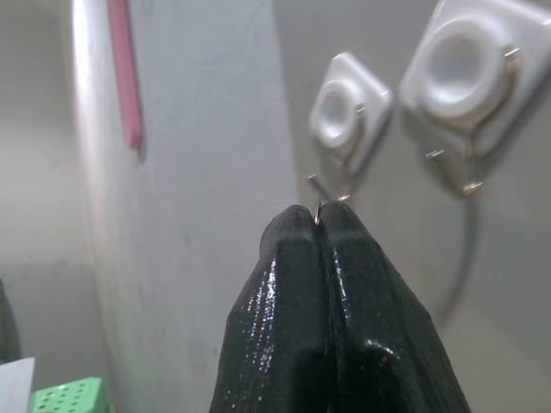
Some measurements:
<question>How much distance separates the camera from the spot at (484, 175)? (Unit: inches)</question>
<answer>4.4 in.</answer>
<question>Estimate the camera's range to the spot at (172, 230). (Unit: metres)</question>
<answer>0.471 m.</answer>
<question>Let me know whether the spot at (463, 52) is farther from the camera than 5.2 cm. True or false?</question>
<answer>True.</answer>
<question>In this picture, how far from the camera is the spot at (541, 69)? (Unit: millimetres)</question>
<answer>92 mm.</answer>
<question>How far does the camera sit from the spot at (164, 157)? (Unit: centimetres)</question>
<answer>47.2 cm.</answer>
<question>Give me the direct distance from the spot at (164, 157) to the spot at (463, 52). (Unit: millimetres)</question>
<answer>411 mm.</answer>
